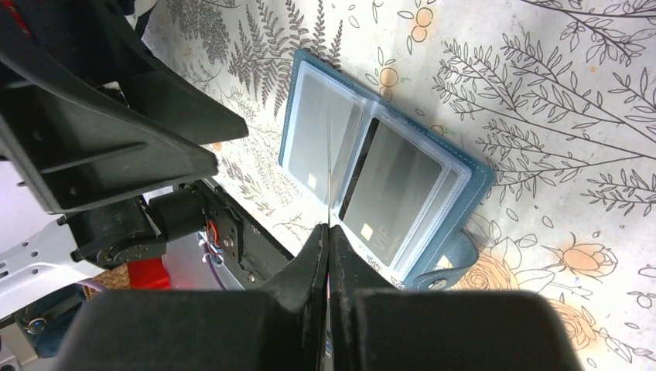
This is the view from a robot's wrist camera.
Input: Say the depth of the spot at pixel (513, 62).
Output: Roughly 0.146 m from the viewpoint.
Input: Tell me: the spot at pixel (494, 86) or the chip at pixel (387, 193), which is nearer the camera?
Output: Closer: the spot at pixel (494, 86)
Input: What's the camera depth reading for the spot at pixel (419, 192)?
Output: 0.189 m from the camera.
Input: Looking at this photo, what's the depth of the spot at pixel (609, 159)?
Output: I'd estimate 0.131 m.
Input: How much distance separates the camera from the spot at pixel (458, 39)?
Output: 0.159 m from the camera.
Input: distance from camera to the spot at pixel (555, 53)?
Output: I'd say 0.133 m.
